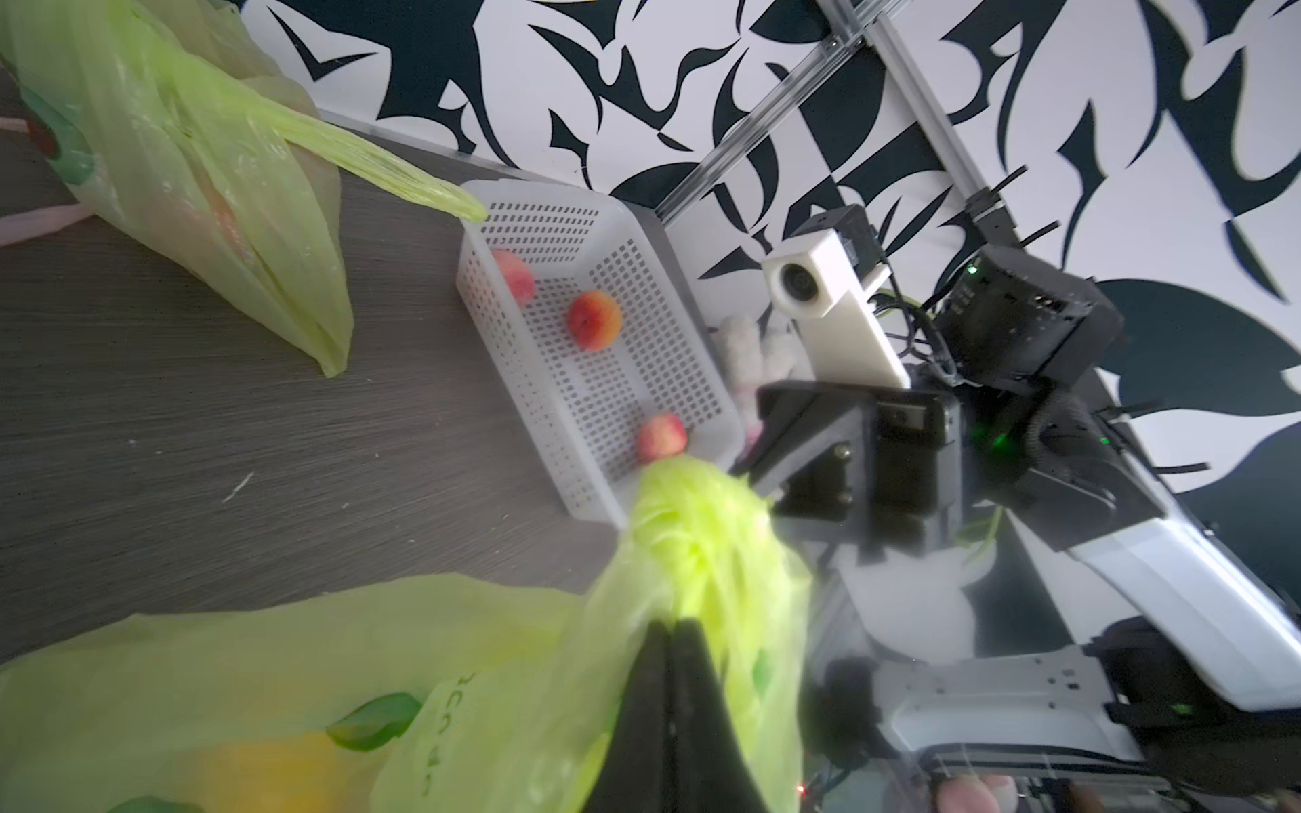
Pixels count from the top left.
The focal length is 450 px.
Query: Locate the peach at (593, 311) in 3D relative to the camera. Output x, y, z in centimeters, where the axes are x right, y down, z forward.
Result: [-8.2, -8.9, 54.7]
